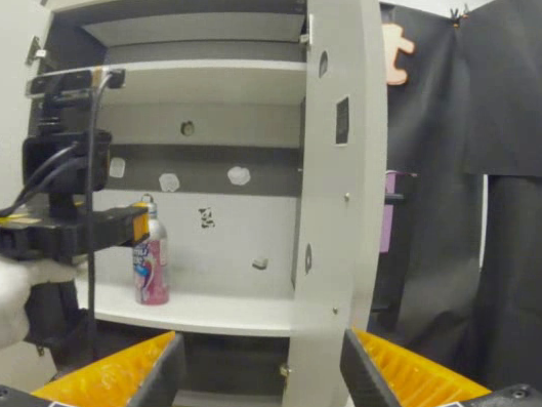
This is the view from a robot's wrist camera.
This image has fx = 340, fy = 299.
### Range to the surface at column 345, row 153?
approximately 24.0 cm

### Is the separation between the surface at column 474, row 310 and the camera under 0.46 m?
no

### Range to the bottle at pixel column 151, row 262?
approximately 52.0 cm

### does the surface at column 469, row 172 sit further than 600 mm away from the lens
yes

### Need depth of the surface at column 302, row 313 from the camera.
approximately 39.1 cm

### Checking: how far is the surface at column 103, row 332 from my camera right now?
approximately 68.3 cm

